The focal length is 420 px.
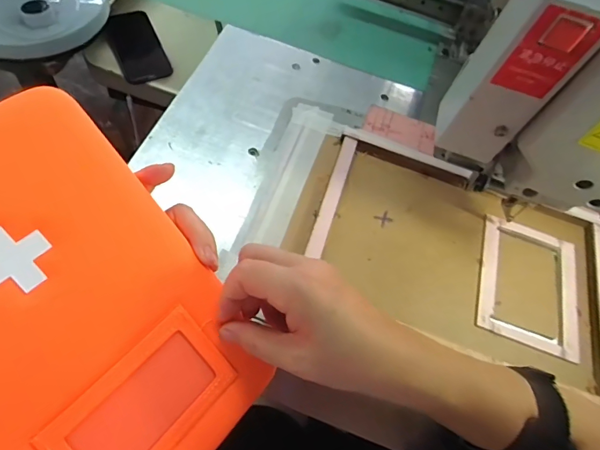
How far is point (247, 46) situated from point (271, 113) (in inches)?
4.50

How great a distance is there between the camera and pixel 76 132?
0.256 metres

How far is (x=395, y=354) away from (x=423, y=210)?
0.685 ft

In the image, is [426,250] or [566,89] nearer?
[566,89]

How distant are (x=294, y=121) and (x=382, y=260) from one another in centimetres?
18.2

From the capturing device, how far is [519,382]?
0.294 metres

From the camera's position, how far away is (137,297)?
0.261 metres

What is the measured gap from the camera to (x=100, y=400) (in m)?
0.241

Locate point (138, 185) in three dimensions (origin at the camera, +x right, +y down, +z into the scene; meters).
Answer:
(-0.111, -0.027, 0.279)

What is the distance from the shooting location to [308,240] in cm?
39.5

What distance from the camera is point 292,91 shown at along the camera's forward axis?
48.6cm

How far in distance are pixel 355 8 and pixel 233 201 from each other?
1.143 ft

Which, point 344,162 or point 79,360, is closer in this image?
point 79,360

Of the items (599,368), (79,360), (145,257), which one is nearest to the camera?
(79,360)

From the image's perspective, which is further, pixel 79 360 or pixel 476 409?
pixel 476 409

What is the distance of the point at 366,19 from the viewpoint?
56.2cm

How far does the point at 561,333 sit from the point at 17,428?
424 mm

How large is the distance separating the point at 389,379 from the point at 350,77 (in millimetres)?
381

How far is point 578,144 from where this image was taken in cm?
28.0

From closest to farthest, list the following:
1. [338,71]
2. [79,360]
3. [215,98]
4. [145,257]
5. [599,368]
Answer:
[79,360] → [145,257] → [599,368] → [215,98] → [338,71]

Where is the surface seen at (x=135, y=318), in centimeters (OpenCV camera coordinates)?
(-10.3, 5.9, 25.8)

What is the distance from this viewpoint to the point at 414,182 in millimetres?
448

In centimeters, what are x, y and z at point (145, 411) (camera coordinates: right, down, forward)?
(-9.4, 11.3, 25.5)
